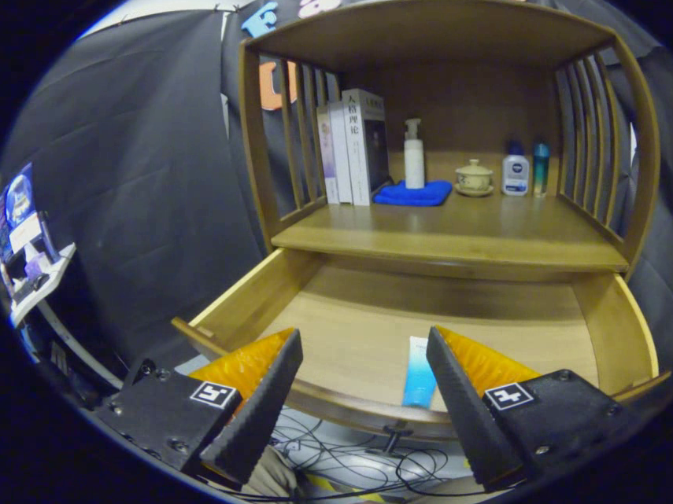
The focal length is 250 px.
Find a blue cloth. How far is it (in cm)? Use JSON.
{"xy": [393, 196], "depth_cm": 49.6}
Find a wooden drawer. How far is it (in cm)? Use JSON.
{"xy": [561, 320], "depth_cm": 26.9}
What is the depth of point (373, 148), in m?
0.497
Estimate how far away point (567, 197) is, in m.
0.414
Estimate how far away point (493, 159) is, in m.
0.506
